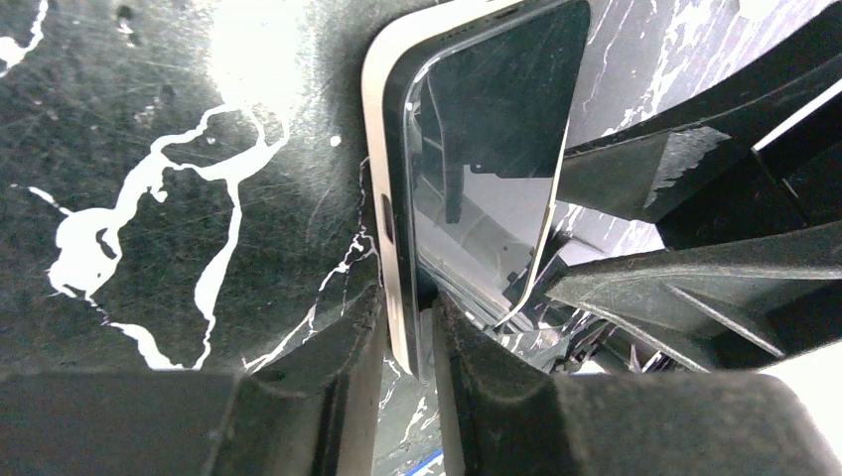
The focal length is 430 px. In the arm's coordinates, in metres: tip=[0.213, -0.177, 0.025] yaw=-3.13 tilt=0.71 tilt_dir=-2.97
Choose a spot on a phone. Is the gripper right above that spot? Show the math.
Phone: pixel (472, 64)
Where the gripper would land: (386, 274)
Error right in the image ≈ 0.013 m
Error up in the image ≈ 0.078 m
Image right, in the arm's axes = (cos(yaw), sin(yaw)) = (cos(-3.13), sin(-3.13)) = (-1.000, -0.012)
Image up, in the arm's axes = (-sin(yaw), cos(yaw)) = (0.012, -1.000)
Move = error right * image right + error up * image up = 0.013 * (-1.000, -0.012) + 0.078 * (0.012, -1.000) = (-0.012, -0.078) m
New position = tip + move = (0.213, -0.177) + (-0.012, -0.078) = (0.201, -0.255) m
Distance to move = sqrt((-0.012)^2 + (-0.078)^2) = 0.079 m
Lined up (within 0.02 m)? 0.079 >= 0.02, so no
